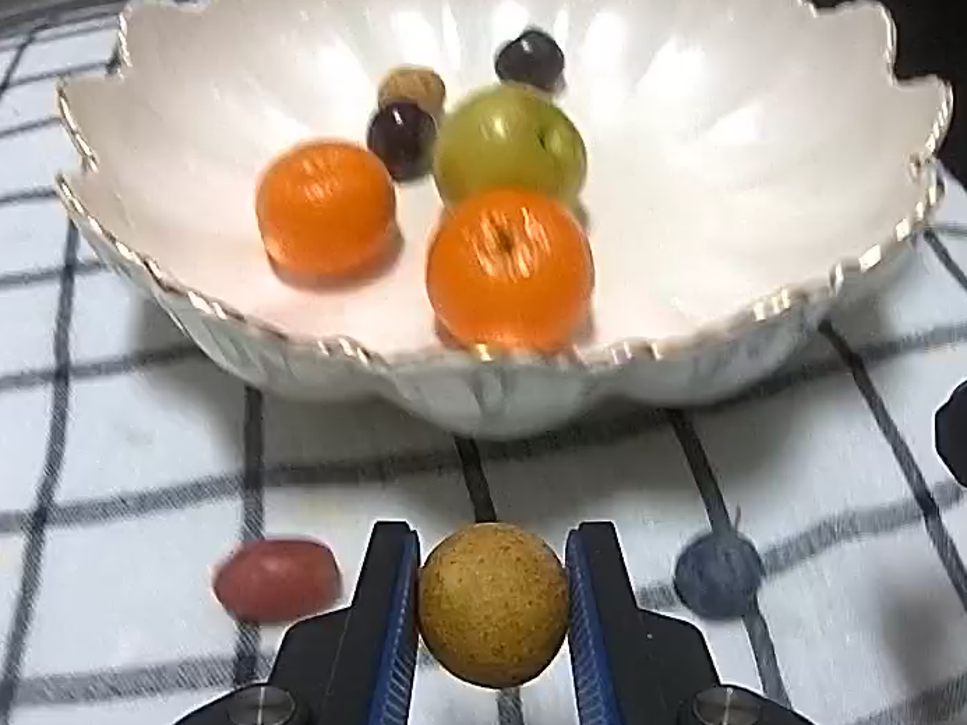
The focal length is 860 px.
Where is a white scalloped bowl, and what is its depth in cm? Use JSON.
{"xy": [761, 152], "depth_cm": 30.7}
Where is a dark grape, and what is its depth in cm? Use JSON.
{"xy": [528, 59], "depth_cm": 33.8}
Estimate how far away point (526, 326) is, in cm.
22.4
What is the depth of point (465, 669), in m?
0.110
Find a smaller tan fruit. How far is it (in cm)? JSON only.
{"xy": [489, 593], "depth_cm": 10.8}
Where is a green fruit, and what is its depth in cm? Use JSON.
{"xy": [504, 134], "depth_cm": 25.1}
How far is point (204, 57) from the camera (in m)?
0.308
